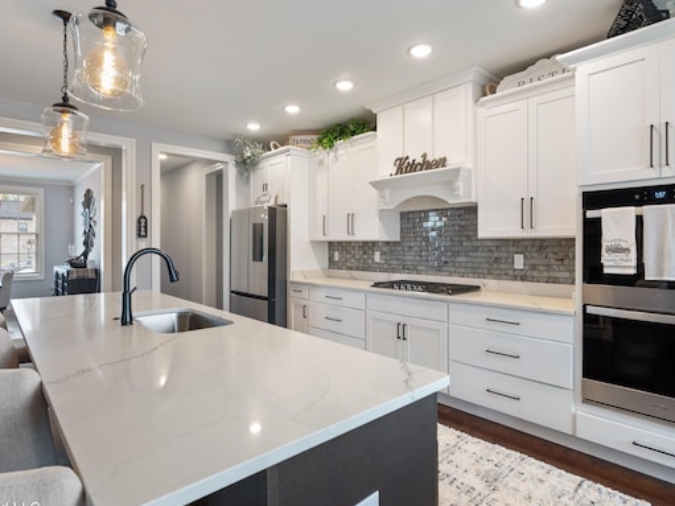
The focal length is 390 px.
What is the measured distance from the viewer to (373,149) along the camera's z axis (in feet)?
12.3

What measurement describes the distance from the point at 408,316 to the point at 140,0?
261 centimetres

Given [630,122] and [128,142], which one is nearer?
[630,122]

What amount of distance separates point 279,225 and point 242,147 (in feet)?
3.86

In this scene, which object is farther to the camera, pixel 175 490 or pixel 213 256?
pixel 213 256

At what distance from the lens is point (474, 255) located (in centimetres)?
325

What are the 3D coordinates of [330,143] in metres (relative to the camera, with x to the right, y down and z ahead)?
(-0.06, -1.13, 4.09)

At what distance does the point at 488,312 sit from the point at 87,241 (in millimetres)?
6783

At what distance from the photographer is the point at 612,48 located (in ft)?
6.81

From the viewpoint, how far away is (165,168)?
21.9 ft

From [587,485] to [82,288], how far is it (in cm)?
586

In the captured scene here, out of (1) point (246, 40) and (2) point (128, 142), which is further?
(2) point (128, 142)

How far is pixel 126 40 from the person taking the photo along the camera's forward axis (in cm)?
163

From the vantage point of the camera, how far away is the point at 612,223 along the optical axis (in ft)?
6.79

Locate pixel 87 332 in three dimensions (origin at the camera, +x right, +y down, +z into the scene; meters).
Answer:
(-1.05, 0.33, 1.69)

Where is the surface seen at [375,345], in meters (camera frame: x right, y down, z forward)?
(0.33, 0.78, 3.34)

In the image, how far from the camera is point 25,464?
34.7 inches

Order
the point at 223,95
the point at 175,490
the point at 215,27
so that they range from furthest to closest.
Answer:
1. the point at 223,95
2. the point at 215,27
3. the point at 175,490

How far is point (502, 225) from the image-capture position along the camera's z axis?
9.20ft

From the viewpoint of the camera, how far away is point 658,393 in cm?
196

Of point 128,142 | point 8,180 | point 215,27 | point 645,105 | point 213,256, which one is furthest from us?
point 8,180

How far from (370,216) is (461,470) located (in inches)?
91.3

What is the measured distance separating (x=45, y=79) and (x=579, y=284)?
407cm
